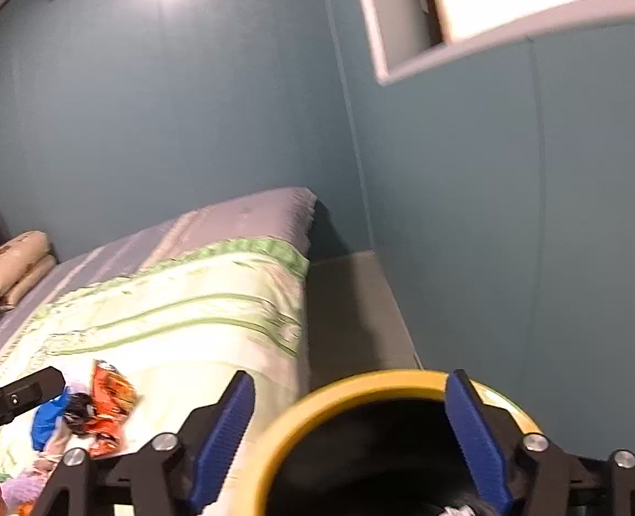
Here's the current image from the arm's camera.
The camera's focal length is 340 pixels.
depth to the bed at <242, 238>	98 cm.
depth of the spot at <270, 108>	156 cm.
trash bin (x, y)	<264, 479>
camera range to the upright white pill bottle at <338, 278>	Not in view.
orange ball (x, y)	No orange ball in this image.
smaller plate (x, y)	Not in view.
